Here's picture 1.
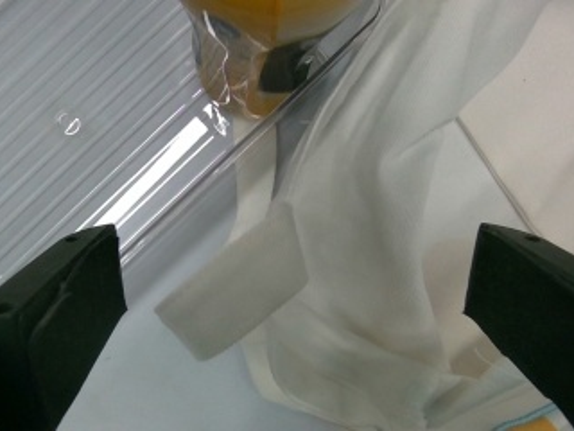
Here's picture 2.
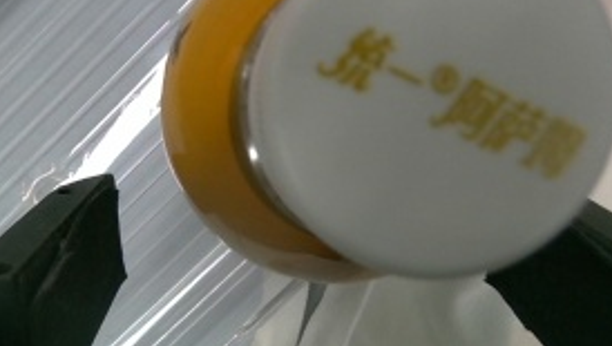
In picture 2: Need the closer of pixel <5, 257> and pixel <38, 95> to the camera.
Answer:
Should be pixel <5, 257>.
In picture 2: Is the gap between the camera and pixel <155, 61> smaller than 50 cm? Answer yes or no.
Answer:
Yes.
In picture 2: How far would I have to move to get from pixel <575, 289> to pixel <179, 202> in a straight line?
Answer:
My estimate is 15.9 cm.
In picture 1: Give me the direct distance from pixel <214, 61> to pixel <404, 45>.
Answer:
Just about 10.0 cm.
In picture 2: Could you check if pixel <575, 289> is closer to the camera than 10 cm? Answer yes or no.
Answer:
Yes.
